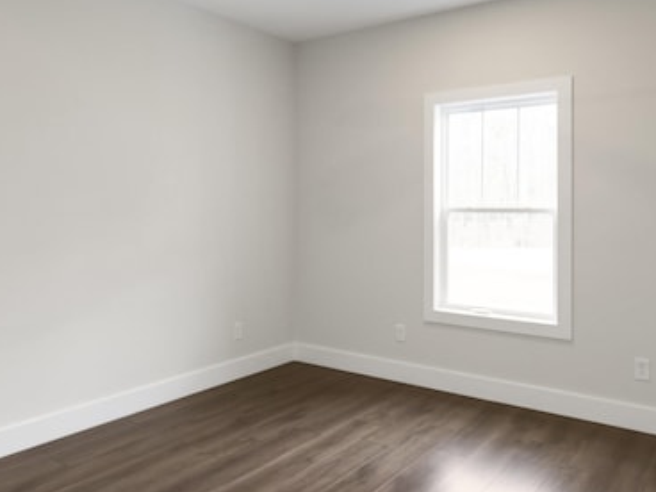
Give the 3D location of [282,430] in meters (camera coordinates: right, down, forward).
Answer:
(-0.27, 1.14, 3.54)

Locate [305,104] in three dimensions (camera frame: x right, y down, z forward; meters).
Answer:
(-0.19, -1.26, 4.94)

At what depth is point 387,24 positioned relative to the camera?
4.36 meters

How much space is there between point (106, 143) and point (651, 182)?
11.2 ft

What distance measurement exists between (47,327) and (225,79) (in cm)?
219

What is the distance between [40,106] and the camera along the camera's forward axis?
3.36 meters

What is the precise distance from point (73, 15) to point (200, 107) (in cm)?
103

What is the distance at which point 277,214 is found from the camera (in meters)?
4.92

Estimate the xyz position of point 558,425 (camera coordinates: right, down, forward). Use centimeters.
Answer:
(145, 112, 343)

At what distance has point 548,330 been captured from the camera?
11.9 feet

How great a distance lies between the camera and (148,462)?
316cm

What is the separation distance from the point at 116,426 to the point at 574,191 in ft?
10.8

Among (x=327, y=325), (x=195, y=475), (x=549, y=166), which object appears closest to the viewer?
(x=195, y=475)

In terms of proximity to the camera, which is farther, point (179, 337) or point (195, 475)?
point (179, 337)

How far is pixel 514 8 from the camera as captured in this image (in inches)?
145

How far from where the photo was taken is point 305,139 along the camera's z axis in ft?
16.3

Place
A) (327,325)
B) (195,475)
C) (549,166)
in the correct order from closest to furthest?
(195,475) < (549,166) < (327,325)

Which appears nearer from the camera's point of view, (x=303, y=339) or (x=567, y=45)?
(x=567, y=45)

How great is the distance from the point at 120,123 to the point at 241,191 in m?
1.13

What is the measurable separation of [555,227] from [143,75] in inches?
117

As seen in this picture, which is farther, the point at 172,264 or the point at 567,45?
the point at 172,264

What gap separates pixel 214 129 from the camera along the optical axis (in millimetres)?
4363

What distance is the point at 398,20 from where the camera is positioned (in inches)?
169
